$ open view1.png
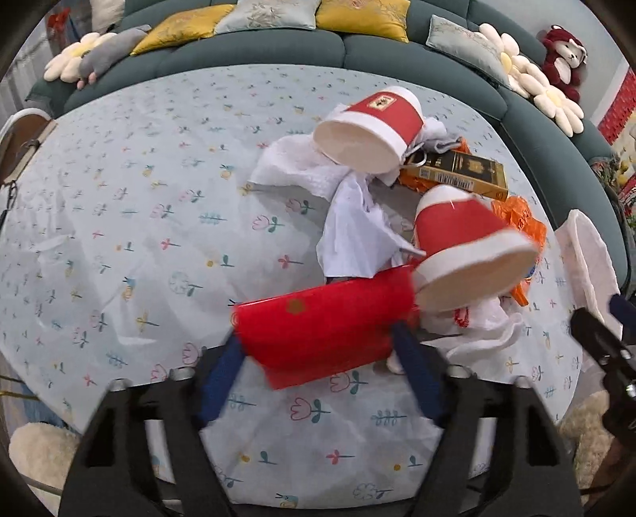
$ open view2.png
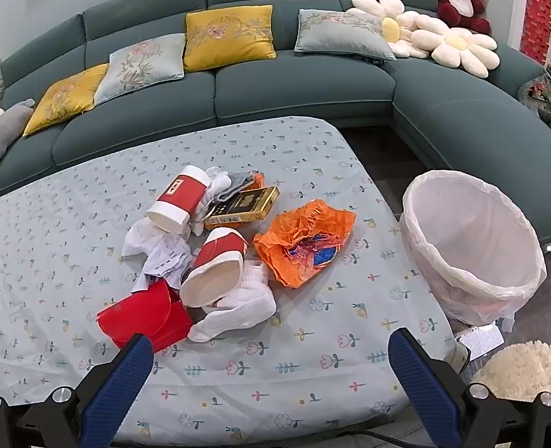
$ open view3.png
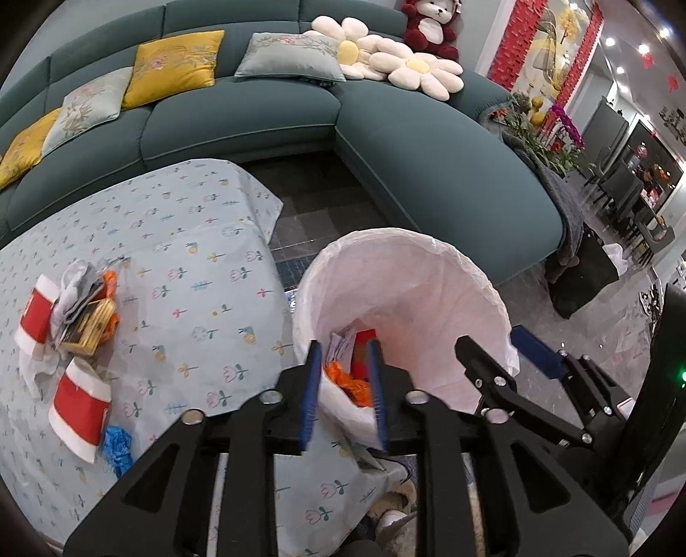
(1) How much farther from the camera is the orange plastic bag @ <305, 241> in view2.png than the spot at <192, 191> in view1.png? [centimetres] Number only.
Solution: 17.0
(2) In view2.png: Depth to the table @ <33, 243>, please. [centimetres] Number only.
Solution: 41.8
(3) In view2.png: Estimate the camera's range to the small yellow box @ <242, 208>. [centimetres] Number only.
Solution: 35.6
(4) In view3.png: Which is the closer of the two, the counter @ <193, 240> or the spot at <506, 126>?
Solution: counter @ <193, 240>
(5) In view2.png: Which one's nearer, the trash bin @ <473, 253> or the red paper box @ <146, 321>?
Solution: red paper box
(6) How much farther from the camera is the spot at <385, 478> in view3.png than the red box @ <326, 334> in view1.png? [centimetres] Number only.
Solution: 10.8
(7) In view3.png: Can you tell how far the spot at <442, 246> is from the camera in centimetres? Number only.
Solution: 32.0
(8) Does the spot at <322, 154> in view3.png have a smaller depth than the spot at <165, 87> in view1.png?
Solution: no
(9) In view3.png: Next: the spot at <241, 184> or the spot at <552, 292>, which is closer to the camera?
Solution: spot at <241, 184>
